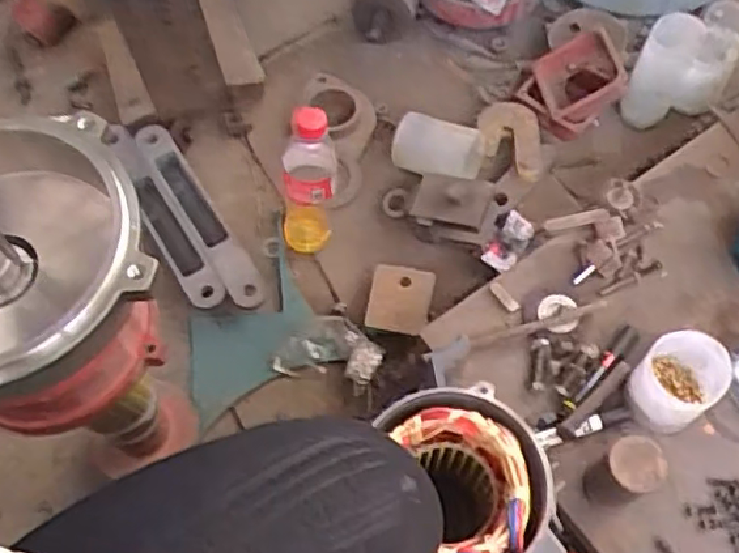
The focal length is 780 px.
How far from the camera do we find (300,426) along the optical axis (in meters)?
0.540

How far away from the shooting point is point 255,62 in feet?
3.572

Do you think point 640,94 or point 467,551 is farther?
point 640,94

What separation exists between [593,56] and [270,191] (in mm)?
472

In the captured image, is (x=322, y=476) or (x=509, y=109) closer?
(x=322, y=476)

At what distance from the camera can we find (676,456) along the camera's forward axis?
785 millimetres

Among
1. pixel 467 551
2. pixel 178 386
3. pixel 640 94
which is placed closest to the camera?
pixel 467 551

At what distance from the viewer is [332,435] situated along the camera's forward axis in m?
0.519

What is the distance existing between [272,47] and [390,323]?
0.536 metres

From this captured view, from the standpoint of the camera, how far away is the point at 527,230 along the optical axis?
98.7 centimetres

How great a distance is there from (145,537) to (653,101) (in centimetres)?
85.0

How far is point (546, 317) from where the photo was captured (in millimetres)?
840

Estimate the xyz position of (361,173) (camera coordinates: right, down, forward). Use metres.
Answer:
(-0.010, -0.137, 1.036)

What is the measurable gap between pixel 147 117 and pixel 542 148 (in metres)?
0.533

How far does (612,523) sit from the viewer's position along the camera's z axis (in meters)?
0.767

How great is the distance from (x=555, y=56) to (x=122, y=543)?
0.846 meters

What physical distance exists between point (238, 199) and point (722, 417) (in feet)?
2.089

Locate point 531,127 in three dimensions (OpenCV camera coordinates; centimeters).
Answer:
(21.5, -19.8, 103.8)

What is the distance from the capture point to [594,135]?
103.9 cm

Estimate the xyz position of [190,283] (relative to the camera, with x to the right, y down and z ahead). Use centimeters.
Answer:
(-21.4, 0.8, 93.5)

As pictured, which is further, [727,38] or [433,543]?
[727,38]

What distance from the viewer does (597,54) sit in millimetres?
1061

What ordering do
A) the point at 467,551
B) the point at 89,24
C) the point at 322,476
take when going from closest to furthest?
the point at 322,476, the point at 467,551, the point at 89,24
